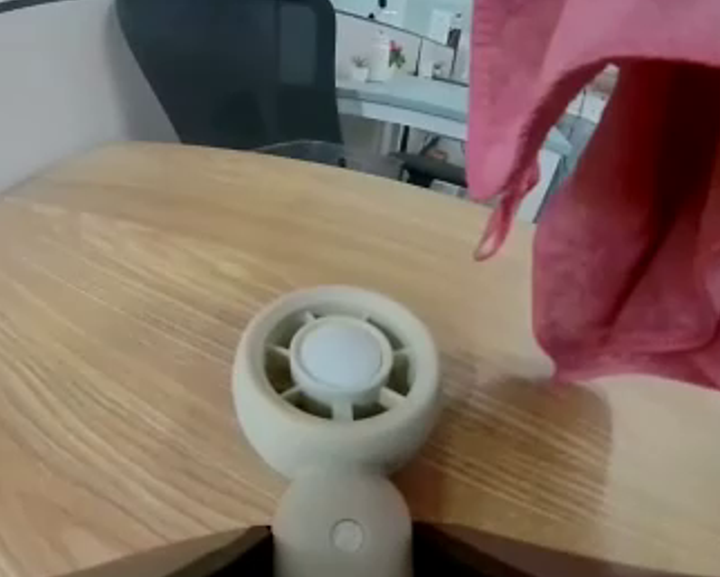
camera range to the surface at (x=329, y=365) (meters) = 0.10
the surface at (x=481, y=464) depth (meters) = 0.12
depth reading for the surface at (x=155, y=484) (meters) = 0.10
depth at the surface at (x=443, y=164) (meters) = 0.86
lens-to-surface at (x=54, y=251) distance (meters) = 0.21
